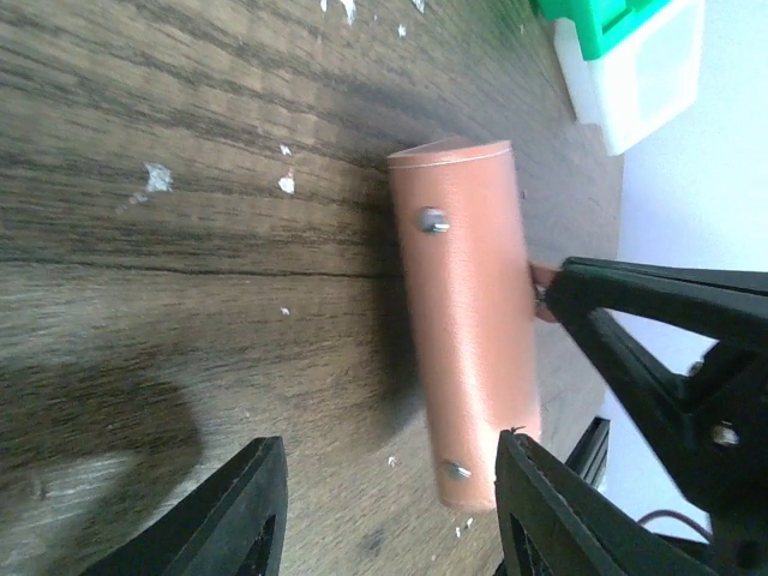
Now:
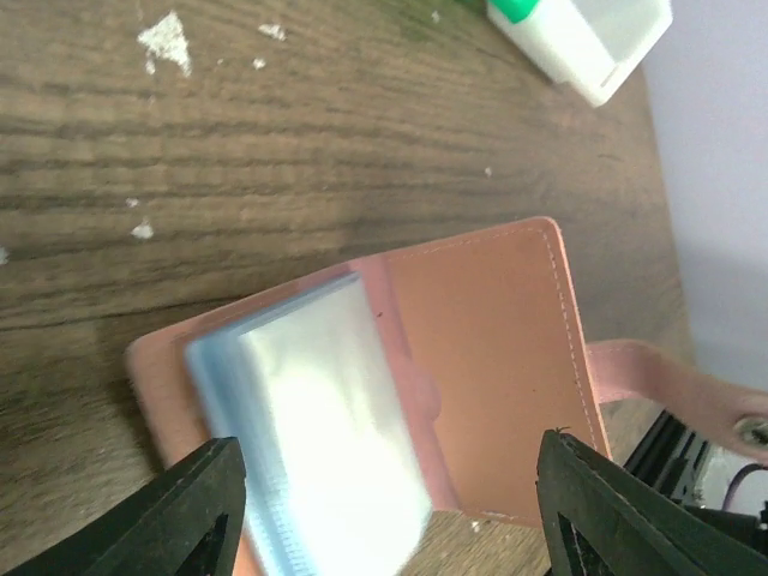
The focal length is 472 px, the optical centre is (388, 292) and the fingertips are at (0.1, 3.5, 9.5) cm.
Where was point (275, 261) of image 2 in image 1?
[378, 242]
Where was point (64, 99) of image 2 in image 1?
[250, 12]
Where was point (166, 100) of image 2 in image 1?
[329, 44]
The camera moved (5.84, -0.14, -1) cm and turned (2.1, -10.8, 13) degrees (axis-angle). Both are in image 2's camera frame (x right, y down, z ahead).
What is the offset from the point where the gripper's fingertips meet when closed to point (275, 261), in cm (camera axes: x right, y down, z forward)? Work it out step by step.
Match in image 1: (378, 242)
Lens distortion: small
Corrected for the turn = (378, 242) rotated by (-2.1, 10.8, -13) degrees = (458, 252)
Disparity in x = 458 - 275 = 183 px
Pixels from centre = 458 - 388 = 70 px
Depth = (focal length * move right - pixels from centre * move ahead) / disparity = (472 * 5.84 - 70 * (-1)) / 183 = (2756.48 - (-70)) / 183 = 2826.48 / 183 = 15.4 cm
Right of the camera = (x - centre x) * depth / focal length = (275 - 388) * 15.4 / 472 = -3.7 cm
Down from the camera = (y - centre y) * depth / focal length = (261 - 292) * 15.4 / 472 = -1.0 cm
Offset = (right, down, depth) - fingertips = (-3.7, -1.0, 15.4) - (0.1, 3.5, 9.5) = (-3.8, -4.5, 5.9) cm
Would closing now pinch that exact spot? no
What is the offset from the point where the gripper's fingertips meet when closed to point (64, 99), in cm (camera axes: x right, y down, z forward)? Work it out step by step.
Match in image 1: (250, 12)
Lens distortion: small
Corrected for the turn = (250, 12) rotated by (-2.1, 10.8, -13) degrees = (291, 73)
Disparity in x = 291 - 64 = 227 px
Pixels from centre = 291 - 388 = -97 px
Depth = (focal length * move right - pixels from centre * move ahead) / disparity = (472 * 5.84 - (-97) * (-1)) / 227 = (2756.48 - 97) / 227 = 2659.48 / 227 = 11.7 cm
Right of the camera ≈ -8.2 cm
Down from the camera ≈ -4.9 cm
Offset = (right, down, depth) - fingertips = (-8.2, -4.9, 11.7) - (0.1, 3.5, 9.5) = (-8.3, -8.4, 2.2) cm
Would closing now pinch that exact spot? no
